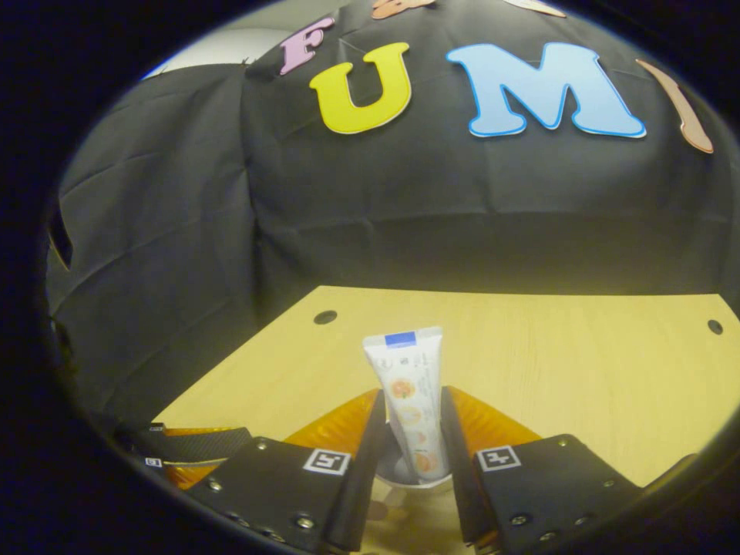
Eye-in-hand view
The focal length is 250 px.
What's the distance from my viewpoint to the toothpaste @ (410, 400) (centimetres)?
~11.3 centimetres.

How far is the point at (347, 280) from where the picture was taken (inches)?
~27.7 inches.

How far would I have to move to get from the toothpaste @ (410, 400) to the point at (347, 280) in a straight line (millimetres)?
~600 millimetres.

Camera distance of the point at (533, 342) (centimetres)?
~30.5 centimetres.

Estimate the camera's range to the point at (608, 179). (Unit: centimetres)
~24.5 centimetres.

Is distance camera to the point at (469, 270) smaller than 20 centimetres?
No.

